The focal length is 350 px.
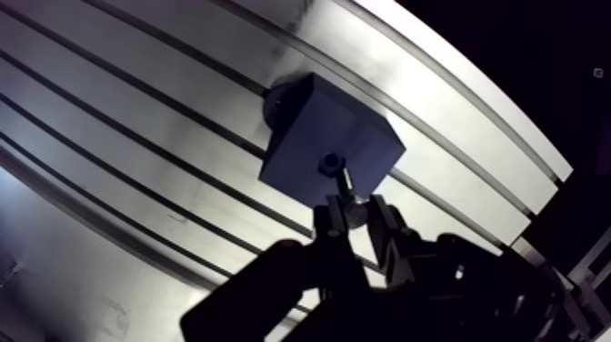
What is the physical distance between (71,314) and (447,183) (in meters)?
0.547

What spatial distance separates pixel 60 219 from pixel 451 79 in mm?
443

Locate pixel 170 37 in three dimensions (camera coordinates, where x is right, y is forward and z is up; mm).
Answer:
(-106, 274, 119)

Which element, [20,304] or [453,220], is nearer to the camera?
[453,220]

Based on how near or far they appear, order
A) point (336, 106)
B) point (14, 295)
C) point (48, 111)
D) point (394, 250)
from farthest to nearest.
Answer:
point (14, 295)
point (48, 111)
point (336, 106)
point (394, 250)

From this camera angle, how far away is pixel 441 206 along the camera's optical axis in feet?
1.094

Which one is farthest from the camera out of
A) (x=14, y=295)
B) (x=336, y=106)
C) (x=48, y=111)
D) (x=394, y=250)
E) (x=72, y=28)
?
(x=14, y=295)

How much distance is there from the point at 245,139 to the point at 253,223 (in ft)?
0.283

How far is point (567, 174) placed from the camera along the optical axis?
0.299 m

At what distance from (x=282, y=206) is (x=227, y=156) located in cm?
7.1

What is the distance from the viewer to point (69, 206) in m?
0.348

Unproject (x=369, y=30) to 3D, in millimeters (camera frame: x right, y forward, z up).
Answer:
(62, 258, 115)

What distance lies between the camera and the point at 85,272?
381mm

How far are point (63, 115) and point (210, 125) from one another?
6.52 inches

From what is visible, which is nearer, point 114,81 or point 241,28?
point 241,28

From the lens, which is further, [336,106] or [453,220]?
[453,220]

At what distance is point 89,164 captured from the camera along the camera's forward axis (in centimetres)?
32.7

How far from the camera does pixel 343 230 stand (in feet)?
0.457

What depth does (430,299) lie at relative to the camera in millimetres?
90

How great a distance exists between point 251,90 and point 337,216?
0.171m

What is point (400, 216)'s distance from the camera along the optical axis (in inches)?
6.27

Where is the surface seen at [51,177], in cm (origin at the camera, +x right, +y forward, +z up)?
(-28.3, 33.9, -0.4)

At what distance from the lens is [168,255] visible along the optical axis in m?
0.376
